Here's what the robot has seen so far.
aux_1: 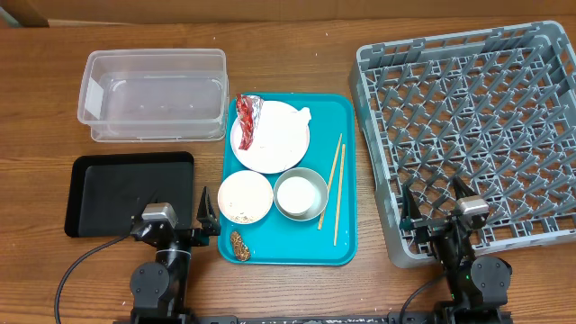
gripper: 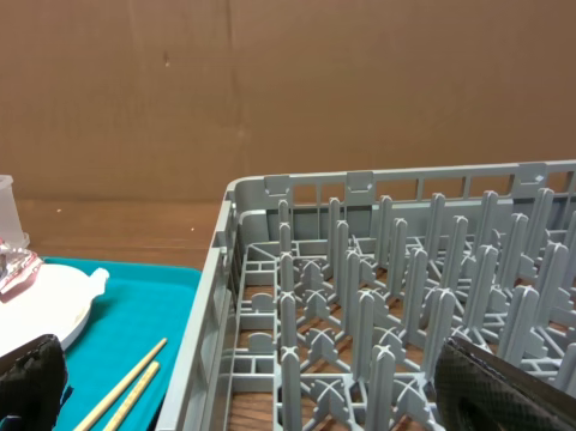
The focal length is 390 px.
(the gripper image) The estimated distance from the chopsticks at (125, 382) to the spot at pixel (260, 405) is 110 mm.
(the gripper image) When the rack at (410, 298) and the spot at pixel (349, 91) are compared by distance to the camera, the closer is the rack at (410, 298).
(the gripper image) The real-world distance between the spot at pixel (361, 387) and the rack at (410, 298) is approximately 83 mm.
